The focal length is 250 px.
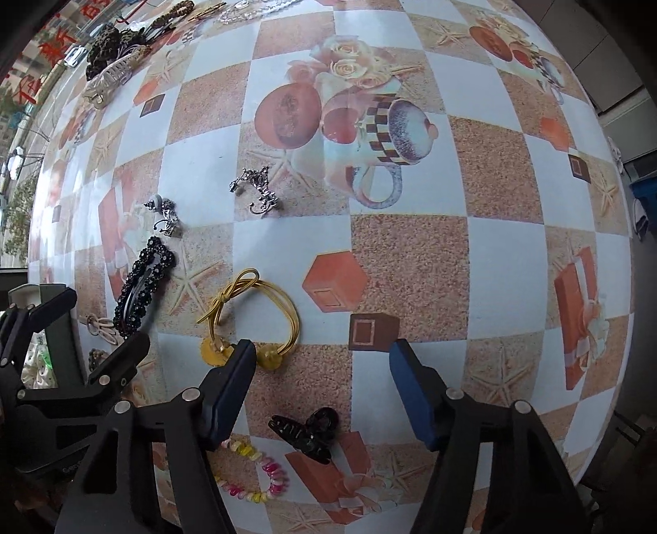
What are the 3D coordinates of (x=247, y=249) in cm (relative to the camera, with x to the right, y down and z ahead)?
(-4.1, -1.7, 13.4)

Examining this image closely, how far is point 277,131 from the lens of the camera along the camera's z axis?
5.12 inches

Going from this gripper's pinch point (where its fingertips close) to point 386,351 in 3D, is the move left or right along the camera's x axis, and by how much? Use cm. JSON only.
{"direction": "right", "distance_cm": 3.3}

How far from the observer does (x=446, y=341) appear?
0.122m

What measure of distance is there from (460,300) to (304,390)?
0.322 feet

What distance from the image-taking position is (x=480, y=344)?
0.119m

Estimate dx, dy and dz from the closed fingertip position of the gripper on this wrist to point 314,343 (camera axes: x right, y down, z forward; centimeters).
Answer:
(-0.5, -0.3, 0.2)

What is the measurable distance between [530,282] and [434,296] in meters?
0.068

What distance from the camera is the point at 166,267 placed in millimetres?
139

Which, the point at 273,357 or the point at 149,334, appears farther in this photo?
the point at 149,334

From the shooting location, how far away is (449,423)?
6.4cm

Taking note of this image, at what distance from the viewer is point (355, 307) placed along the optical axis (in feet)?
0.419

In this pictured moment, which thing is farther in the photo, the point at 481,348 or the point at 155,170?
the point at 155,170

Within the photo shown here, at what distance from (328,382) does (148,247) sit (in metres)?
0.142

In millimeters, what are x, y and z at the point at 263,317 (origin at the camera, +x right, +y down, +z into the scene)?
(-32, 20, 134)

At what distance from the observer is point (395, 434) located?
0.127 meters

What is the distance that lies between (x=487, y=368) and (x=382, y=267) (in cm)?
8.9

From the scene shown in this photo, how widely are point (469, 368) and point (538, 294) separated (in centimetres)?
6.5

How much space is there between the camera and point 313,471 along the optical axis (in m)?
0.133

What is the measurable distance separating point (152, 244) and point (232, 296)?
72 mm

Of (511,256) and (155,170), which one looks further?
(155,170)

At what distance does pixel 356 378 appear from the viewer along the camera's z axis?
129mm

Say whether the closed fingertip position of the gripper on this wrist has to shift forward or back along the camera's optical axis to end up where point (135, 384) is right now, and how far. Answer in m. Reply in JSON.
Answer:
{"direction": "forward", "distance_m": 0.019}

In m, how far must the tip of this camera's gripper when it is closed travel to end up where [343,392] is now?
0.028

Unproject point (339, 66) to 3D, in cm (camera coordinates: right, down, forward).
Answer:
(1.2, -14.3, 12.4)
